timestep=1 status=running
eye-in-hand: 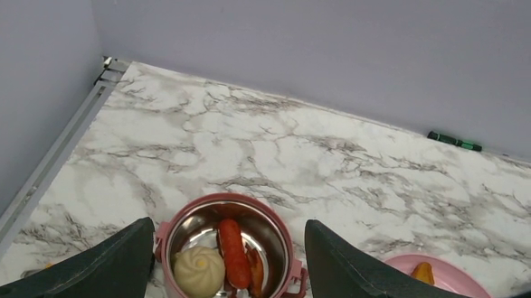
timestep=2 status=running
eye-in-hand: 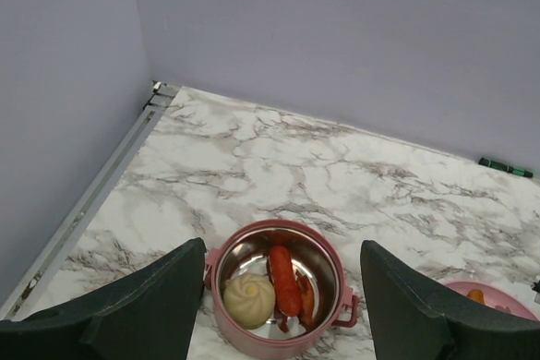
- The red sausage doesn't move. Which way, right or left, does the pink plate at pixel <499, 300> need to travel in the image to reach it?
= left
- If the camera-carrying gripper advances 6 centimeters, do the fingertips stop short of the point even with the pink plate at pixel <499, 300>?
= Yes.
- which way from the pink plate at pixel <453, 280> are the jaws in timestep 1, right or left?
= left
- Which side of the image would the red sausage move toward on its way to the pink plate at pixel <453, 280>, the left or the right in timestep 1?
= right
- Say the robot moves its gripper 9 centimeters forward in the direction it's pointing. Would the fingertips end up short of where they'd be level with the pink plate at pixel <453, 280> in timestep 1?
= Yes.
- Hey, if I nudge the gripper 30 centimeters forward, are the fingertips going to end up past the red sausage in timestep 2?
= Yes.
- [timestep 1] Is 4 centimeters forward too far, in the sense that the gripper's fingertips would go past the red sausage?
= No.
